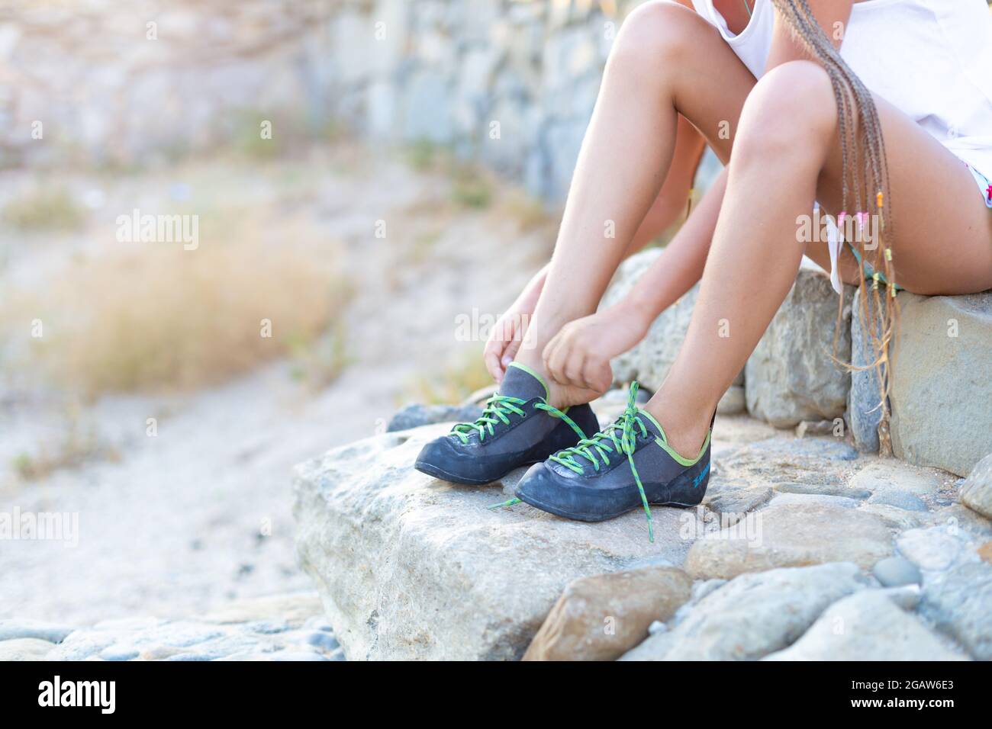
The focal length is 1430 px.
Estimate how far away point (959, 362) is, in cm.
165.7
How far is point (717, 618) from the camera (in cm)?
136.0
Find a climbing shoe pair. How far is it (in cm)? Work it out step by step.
Position in the image: (568, 456)
Edges: (429, 442), (707, 478)
Apparent span = sqrt((707 - 429)^2 + (478 - 442)^2) = 280 px
Actual span ≈ 31.1 cm
Depth = focal length * actual span / apparent span = 1430 * 31.1 / 280 = 158.8 cm
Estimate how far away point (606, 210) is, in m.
1.676
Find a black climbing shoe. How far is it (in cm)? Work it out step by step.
Position in the image: (617, 473)
Edges: (518, 489), (708, 457)
Apparent span = sqrt((708 - 518)^2 + (489 - 457)^2) = 193 px
Actual span ≈ 21.1 cm
Depth = focal length * actual span / apparent span = 1430 * 21.1 / 193 = 156.3 cm
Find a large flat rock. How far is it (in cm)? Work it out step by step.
Position in the image: (449, 553)
Edges: (300, 541), (681, 563)
Apparent span = sqrt((681 - 300)^2 + (563 - 541)^2) = 382 px
Actual span ≈ 42.2 cm
Depth = focal length * actual span / apparent span = 1430 * 42.2 / 382 = 158.0 cm
